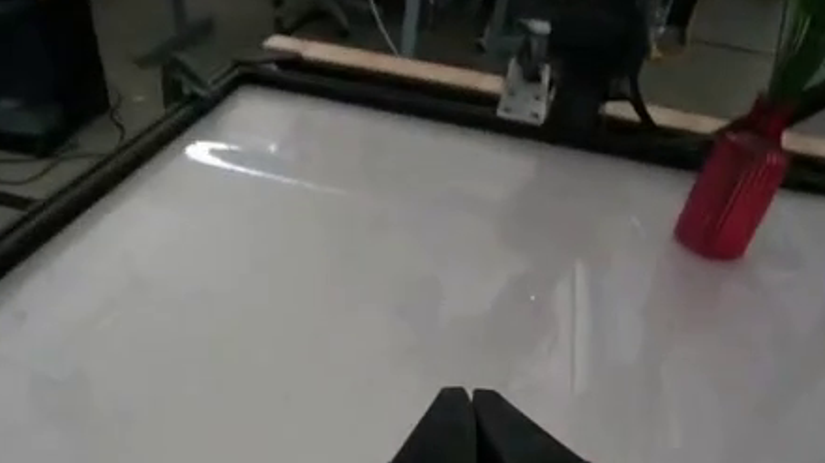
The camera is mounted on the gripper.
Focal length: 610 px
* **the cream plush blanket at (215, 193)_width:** no cream plush blanket in this image
* **the vase at (735, 184) grip opening:** 5.8 centimeters
